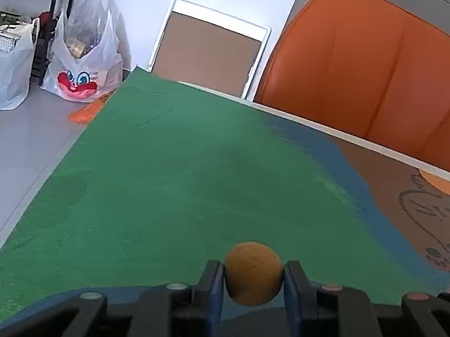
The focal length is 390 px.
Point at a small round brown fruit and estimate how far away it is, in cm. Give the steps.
Location: (253, 267)
Endpoints: (253, 242), (253, 306)
Apparent size = 306 - 242 = 64 px
True size ≈ 2.3 cm
Depth = focal length · true size / apparent size = 390 · 2.3 / 64 = 14.0 cm
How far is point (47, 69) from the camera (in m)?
1.54
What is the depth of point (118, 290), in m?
0.18
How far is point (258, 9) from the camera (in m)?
1.66
